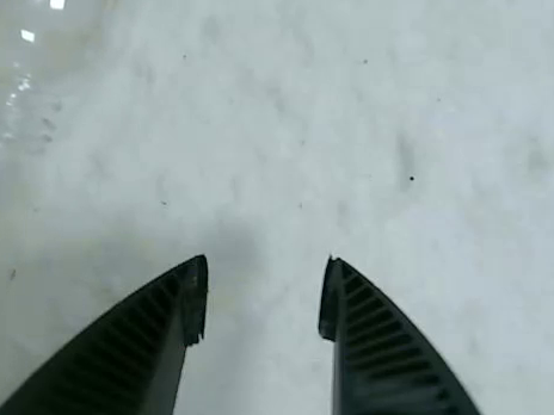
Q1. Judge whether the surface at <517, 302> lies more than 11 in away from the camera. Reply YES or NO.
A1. NO

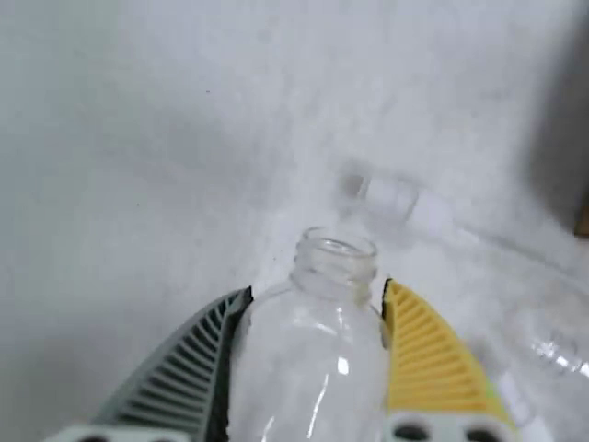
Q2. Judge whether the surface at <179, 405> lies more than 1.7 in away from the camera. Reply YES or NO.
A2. YES

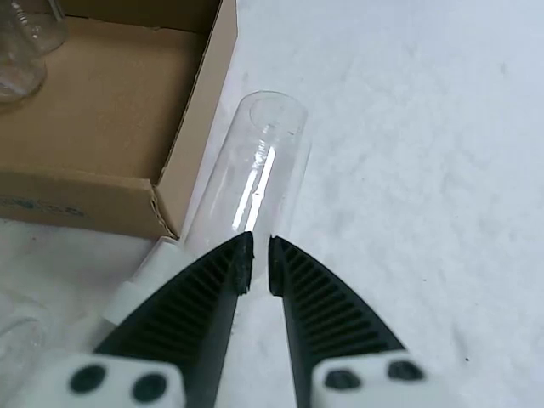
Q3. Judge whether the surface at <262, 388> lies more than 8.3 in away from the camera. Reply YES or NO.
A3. NO

